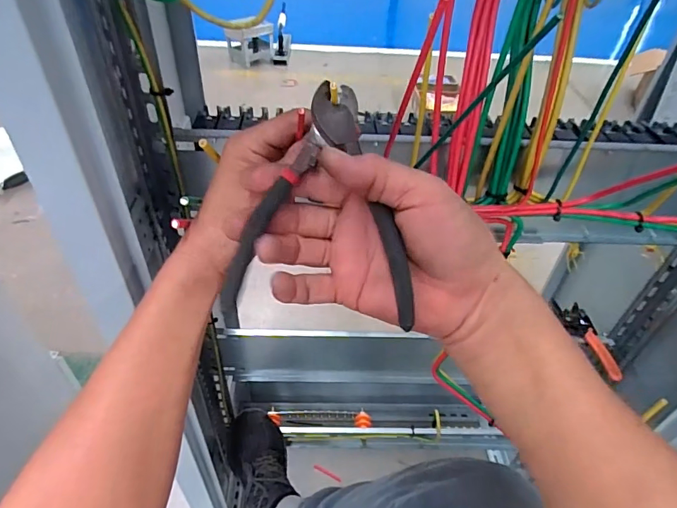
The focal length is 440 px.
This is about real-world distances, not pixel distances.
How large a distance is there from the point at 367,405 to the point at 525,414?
0.974m

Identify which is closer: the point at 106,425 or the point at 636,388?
the point at 106,425

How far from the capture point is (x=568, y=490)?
0.244 metres

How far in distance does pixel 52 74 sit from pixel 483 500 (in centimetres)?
48.2

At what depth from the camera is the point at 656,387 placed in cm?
65.3

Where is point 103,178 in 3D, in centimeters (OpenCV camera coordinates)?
(-16.8, -5.4, 31.1)

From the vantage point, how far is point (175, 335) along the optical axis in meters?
0.288

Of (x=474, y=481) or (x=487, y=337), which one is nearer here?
(x=487, y=337)

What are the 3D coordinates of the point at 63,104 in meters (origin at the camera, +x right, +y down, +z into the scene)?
(-0.168, -0.091, 0.266)

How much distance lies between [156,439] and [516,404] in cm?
22.2

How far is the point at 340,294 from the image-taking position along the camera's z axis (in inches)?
11.23

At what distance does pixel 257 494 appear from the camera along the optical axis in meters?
0.761

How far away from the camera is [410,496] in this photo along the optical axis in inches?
18.41

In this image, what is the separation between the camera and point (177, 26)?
0.562m

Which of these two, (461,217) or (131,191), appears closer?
(461,217)

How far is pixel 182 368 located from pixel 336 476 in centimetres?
93.6

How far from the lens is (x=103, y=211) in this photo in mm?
321

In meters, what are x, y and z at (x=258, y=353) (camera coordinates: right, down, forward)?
(-0.179, 0.222, 0.980)

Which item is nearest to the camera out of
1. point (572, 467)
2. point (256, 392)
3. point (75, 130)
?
point (572, 467)

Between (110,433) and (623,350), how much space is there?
726 mm

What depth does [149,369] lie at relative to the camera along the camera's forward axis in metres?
0.277

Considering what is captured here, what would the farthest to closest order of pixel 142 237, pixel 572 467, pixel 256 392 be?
1. pixel 256 392
2. pixel 142 237
3. pixel 572 467

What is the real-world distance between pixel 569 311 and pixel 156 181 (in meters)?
0.649
